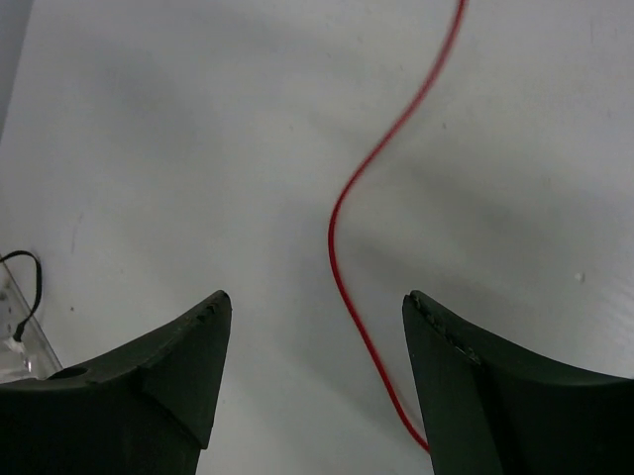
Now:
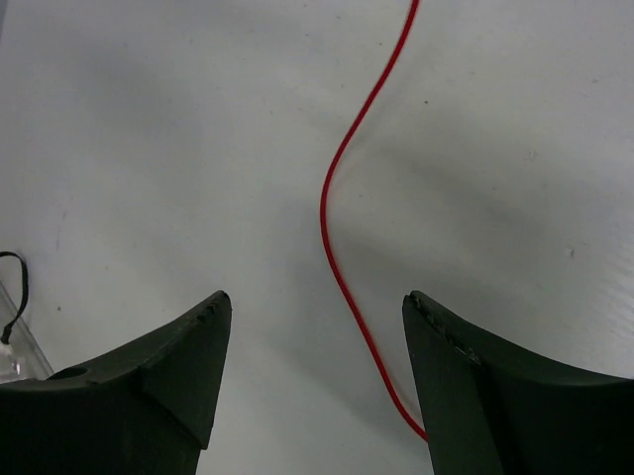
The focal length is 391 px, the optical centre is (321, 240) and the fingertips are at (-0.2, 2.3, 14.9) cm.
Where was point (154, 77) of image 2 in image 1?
[175, 88]
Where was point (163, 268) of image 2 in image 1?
[176, 272]
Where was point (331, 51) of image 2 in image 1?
[353, 73]
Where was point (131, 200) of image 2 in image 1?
[147, 206]
